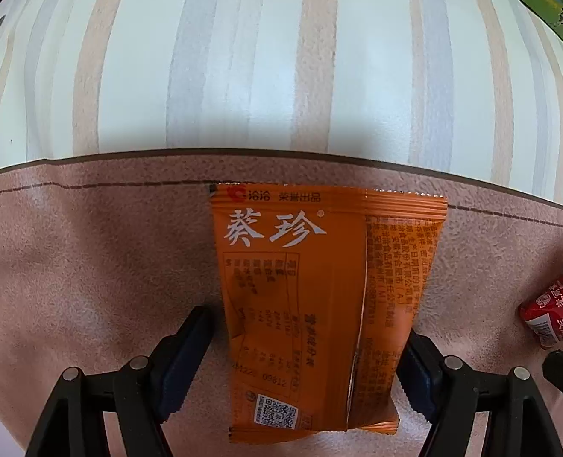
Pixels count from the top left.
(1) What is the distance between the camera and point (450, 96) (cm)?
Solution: 6.3cm
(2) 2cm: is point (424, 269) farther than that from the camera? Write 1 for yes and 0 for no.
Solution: 1
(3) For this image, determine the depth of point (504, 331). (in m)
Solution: 0.080m
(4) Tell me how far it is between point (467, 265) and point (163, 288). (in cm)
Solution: 10.7cm
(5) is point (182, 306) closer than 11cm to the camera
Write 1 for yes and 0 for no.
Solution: 1
